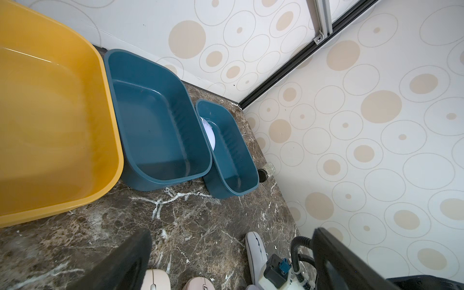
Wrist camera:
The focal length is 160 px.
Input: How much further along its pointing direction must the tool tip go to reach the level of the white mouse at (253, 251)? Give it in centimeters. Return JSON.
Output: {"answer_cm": 16.3}
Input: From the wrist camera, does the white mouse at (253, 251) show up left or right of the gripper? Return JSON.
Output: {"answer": "right"}
